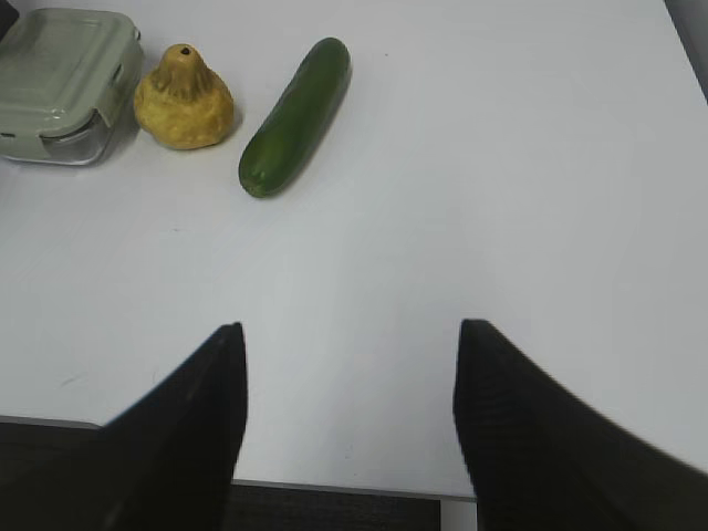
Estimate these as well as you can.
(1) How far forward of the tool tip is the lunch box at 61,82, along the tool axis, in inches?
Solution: 12.4 in
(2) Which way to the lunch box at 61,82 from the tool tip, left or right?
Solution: left
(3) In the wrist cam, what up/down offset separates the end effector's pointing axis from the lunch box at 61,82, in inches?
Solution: 0.7 in up
